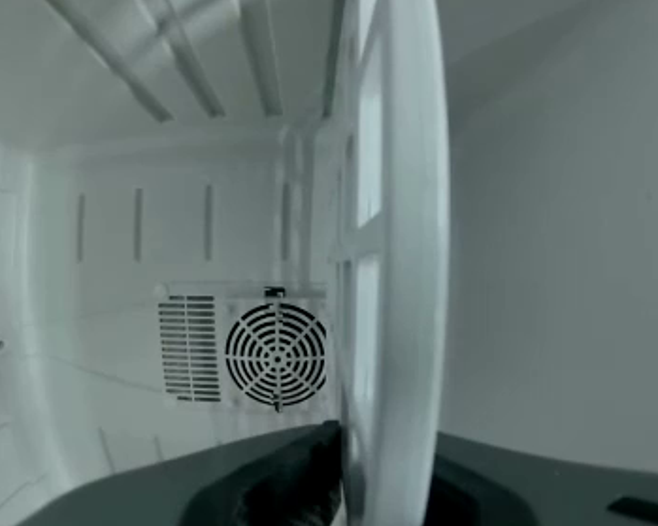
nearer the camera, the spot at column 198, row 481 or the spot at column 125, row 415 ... The spot at column 198, row 481.
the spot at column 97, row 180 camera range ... 21cm.
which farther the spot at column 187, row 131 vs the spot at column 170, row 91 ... The spot at column 187, row 131.
